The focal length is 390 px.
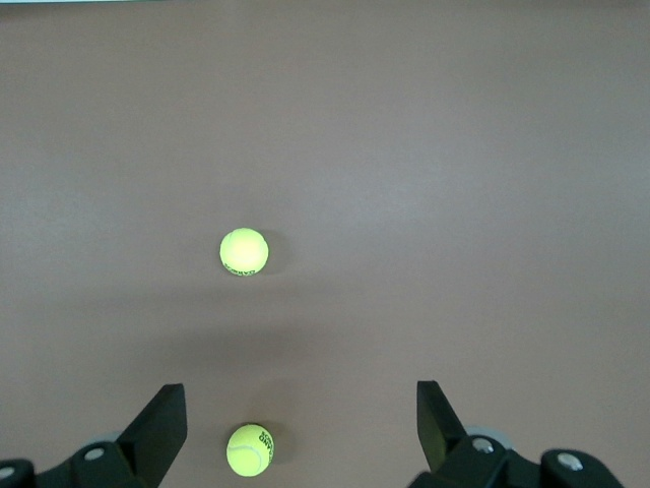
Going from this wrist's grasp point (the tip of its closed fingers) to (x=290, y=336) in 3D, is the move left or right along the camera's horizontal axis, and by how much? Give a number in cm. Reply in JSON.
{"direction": "left", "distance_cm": 4.4}

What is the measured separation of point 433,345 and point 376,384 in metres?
0.106

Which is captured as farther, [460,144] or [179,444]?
[460,144]

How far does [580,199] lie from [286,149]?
454mm

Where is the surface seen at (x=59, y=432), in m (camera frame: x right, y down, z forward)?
(-0.409, 0.285, 0.595)

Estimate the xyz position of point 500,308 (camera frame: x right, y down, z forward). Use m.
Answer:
(0.265, 0.096, 0.601)

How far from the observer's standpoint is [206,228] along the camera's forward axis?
59.0 cm

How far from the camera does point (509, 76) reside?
59.0cm

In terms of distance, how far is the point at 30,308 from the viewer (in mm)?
589

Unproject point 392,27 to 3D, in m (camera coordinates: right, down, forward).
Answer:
(0.098, -0.326, 0.586)

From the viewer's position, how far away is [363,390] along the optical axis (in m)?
0.601

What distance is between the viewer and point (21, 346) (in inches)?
23.24

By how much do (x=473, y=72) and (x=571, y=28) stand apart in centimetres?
16.3

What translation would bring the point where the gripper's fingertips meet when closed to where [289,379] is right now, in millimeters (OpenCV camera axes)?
(-46, 145, 435)

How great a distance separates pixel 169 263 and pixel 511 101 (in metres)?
0.573

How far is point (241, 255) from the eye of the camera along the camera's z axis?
533 mm

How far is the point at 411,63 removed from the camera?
23.13 inches

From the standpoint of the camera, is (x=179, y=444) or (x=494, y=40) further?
(x=494, y=40)

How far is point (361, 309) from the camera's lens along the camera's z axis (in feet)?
1.960

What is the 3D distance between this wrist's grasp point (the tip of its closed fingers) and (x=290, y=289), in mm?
433

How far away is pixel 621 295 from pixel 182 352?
68.1cm

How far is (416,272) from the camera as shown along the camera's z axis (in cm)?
59.7

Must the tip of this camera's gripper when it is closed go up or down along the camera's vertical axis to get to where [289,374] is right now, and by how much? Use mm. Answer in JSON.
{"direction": "down", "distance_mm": 137}

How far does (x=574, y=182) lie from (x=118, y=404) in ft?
2.543
